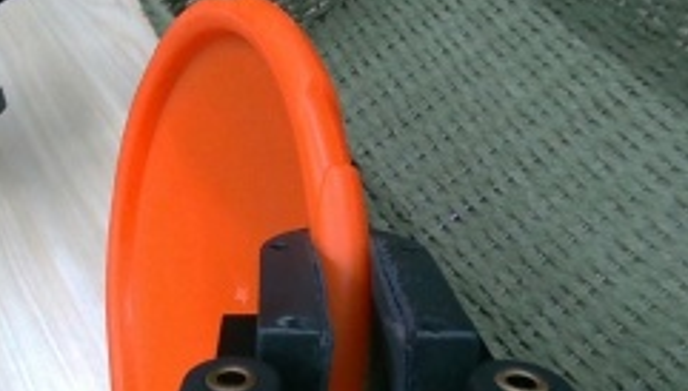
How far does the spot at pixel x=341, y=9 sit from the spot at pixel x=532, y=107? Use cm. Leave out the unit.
15.6
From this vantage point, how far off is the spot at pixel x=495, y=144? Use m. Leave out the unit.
0.400
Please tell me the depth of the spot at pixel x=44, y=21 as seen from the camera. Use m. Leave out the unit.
0.528
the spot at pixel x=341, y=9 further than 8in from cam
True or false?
true
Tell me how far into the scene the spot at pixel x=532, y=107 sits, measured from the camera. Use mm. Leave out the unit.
410
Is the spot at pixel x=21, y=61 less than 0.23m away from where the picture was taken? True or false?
false
